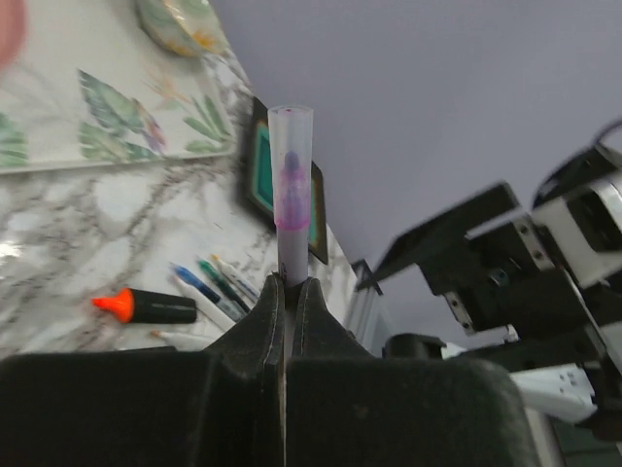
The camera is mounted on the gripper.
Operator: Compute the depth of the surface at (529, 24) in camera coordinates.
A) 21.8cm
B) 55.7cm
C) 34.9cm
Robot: B
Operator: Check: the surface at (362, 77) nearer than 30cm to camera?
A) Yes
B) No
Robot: B
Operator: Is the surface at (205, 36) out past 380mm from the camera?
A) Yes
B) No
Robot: A
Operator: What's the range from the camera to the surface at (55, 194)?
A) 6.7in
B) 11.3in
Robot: B
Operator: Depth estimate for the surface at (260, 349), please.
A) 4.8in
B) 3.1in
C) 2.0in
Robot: B
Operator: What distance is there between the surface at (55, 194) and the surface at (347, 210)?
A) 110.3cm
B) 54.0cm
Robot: B
